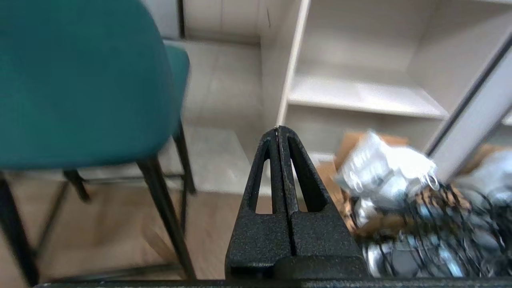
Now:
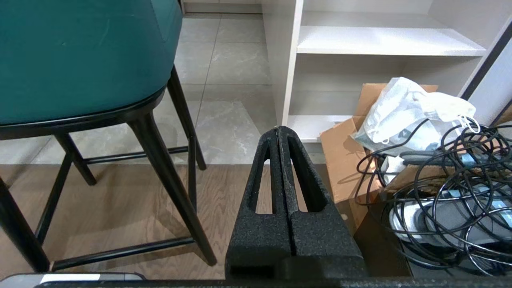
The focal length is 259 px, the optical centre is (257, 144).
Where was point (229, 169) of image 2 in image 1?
[217, 197]
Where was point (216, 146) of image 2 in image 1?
[207, 173]
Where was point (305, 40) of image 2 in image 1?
[296, 90]
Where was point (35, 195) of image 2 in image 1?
[32, 208]
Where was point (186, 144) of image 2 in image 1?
[180, 169]
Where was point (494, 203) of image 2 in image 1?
[443, 255]
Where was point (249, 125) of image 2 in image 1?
[240, 155]
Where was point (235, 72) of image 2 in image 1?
[230, 101]
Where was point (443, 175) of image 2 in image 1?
[403, 225]
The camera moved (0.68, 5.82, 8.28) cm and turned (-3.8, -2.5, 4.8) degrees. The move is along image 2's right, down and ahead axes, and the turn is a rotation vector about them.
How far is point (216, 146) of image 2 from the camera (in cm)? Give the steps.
Match in image 1: (207, 173)
Lens distortion: small
Without the rotation = (207, 173) rotated by (3.8, 2.5, -4.8) degrees = (221, 159)
Shift in y = 159 - 146 = 13 px
Pixels from centre = 159 - 144 = 15 px
Depth = (focal length * move down - pixels from centre * move ahead) / shift = (259 * 5.82 - 15 * 8.28) / 13 = (1507.38 - 124.2) / 13 = 1383.18 / 13 = 106.4 cm
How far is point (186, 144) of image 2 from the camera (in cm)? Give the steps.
Match in image 1: (180, 169)
Lens distortion: small
Without the rotation = (180, 169) rotated by (3.8, 2.5, -4.8) degrees = (194, 157)
Shift in y = 157 - 144 = 13 px
Pixels from centre = 157 - 144 = 13 px
Depth = (focal length * move down - pixels from centre * move ahead) / shift = (259 * 5.82 - 13 * 8.28) / 13 = (1507.38 - 107.64) / 13 = 1399.74 / 13 = 107.7 cm
